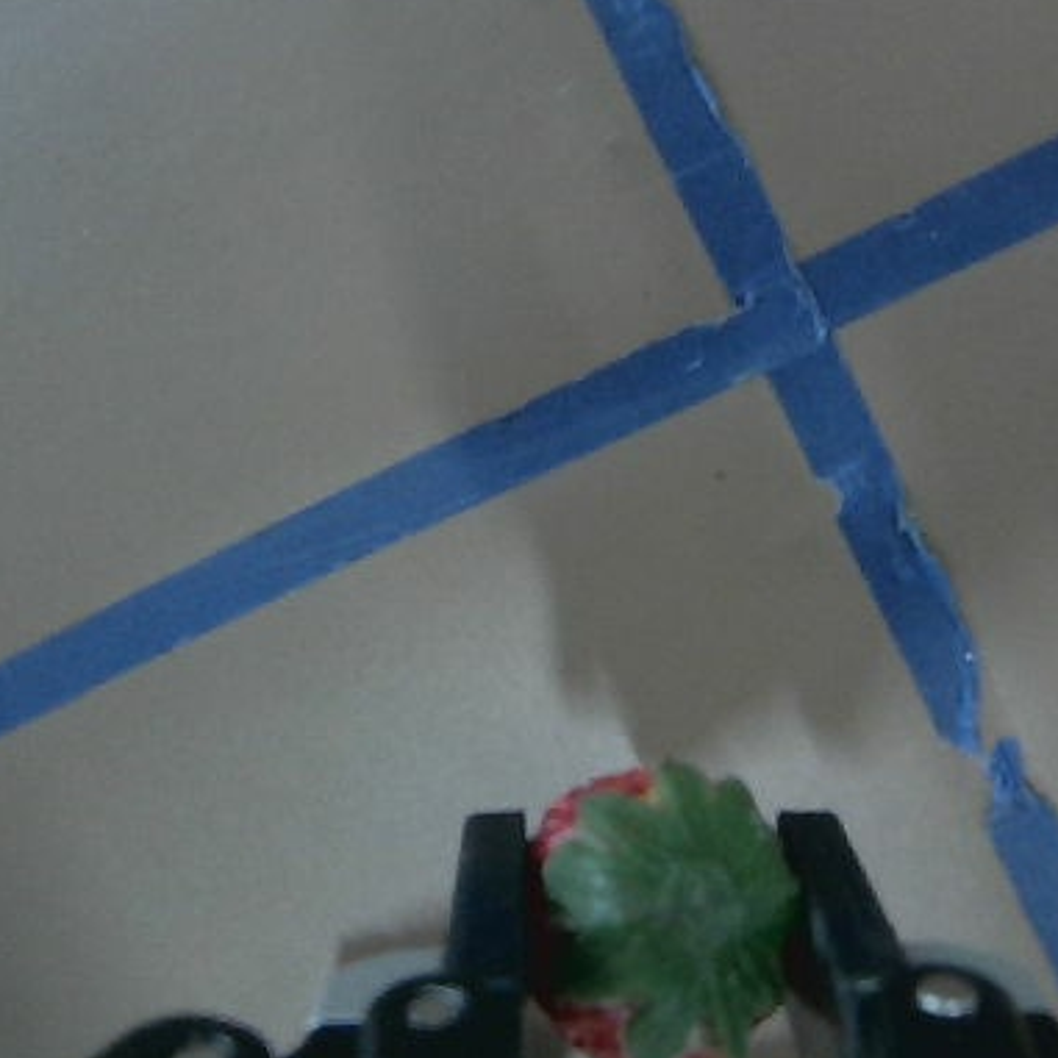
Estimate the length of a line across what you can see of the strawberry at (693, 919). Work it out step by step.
Physical span ≈ 2.7 cm
Endpoints: (538, 916), (793, 921)
Span in pixels = √((793 - 538)² + (921 - 916)²) = 255 px
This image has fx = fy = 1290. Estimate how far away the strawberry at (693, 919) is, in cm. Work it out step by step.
Depth = focal length · physical span / span in pixels = 1290 · 2.7 / 255 = 13.7 cm
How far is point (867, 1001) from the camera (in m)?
0.115
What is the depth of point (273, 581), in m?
0.185
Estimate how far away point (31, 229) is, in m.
0.182
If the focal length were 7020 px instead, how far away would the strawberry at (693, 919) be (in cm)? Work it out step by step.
Depth = focal length · physical span / span in pixels = 7020 · 2.7 / 255 = 74.3 cm
